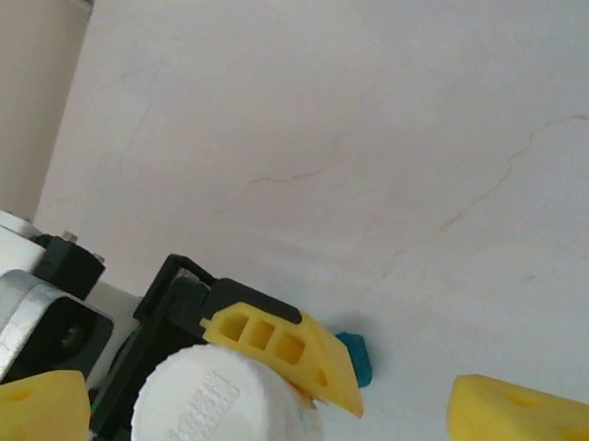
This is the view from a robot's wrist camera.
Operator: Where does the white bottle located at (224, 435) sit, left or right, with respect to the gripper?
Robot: left
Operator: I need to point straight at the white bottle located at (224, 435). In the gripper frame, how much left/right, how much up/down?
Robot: 11 millimetres left; 29 millimetres down
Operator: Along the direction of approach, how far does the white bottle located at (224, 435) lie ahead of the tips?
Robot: around 14 millimetres
